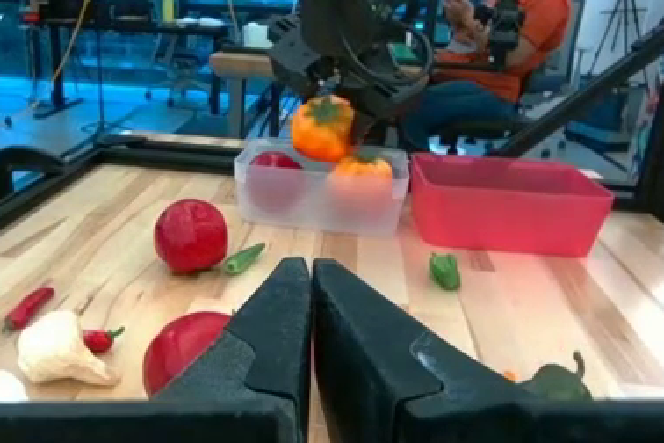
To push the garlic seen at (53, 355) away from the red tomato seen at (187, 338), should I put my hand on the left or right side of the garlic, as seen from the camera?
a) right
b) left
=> a
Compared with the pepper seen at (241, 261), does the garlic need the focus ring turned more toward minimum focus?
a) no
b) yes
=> b
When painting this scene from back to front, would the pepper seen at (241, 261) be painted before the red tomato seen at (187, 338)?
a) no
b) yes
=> b
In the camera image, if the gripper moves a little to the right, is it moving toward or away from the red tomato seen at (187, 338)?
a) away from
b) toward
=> a
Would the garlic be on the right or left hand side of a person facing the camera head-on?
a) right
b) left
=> a
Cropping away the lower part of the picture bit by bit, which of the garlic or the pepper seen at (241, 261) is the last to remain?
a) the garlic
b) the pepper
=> b
